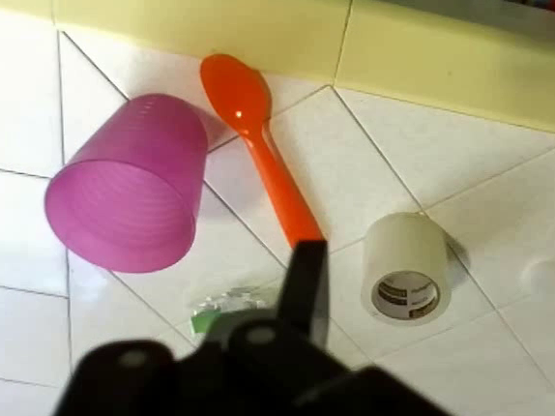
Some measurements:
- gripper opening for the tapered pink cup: 2.7 inches
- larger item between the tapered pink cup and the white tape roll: the tapered pink cup
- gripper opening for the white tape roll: 2.0 inches
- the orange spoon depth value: 15.7 inches
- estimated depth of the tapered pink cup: 14.5 inches
